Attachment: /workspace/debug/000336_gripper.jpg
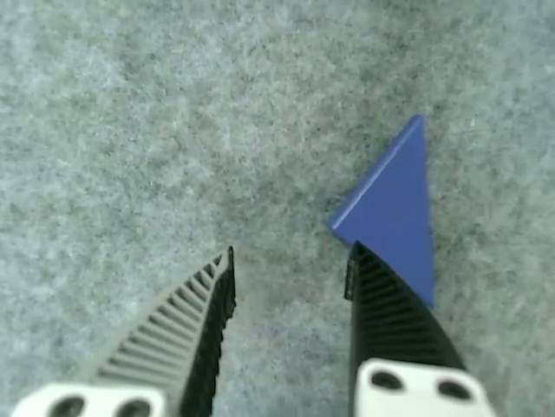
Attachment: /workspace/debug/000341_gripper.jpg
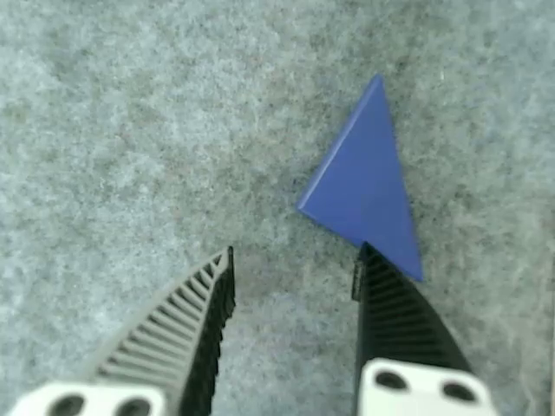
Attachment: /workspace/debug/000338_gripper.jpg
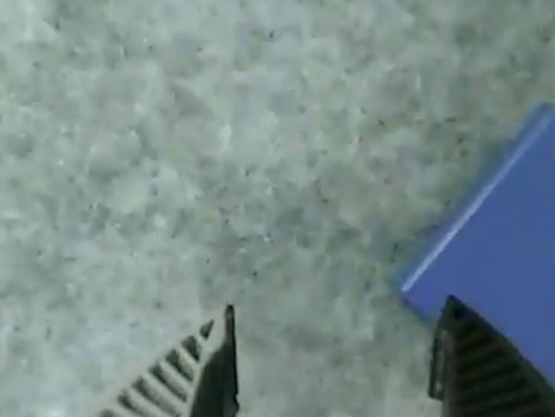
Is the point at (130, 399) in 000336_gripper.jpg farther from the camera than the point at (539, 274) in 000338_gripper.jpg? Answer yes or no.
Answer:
no
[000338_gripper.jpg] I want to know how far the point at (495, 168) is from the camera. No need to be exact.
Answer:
about 137 millimeters
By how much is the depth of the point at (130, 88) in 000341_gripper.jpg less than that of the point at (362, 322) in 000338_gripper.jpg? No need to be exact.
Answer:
20 millimeters
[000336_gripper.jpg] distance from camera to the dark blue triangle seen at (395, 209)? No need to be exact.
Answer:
about 134 millimeters
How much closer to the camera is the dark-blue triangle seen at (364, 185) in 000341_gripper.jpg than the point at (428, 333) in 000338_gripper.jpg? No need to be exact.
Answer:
22 millimeters
